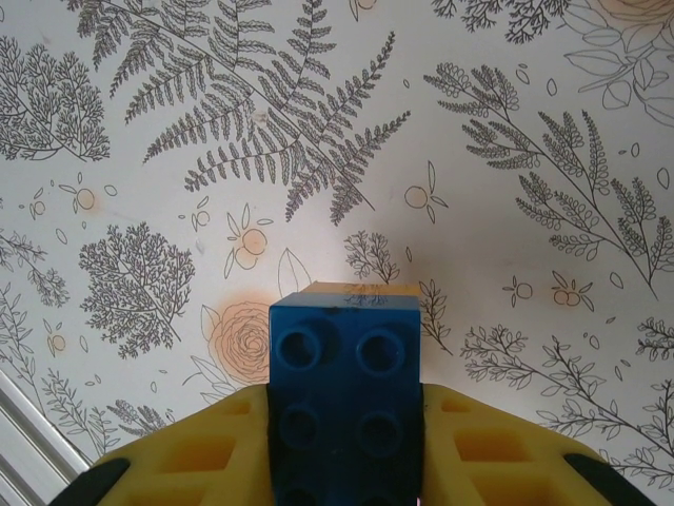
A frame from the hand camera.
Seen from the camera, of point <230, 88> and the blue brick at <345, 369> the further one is point <230, 88>.
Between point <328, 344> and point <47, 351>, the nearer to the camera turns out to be point <328, 344>.
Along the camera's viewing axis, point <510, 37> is 0.139 meters out.
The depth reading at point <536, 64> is 0.139 meters.
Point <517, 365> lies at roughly 0.154 meters from the camera.
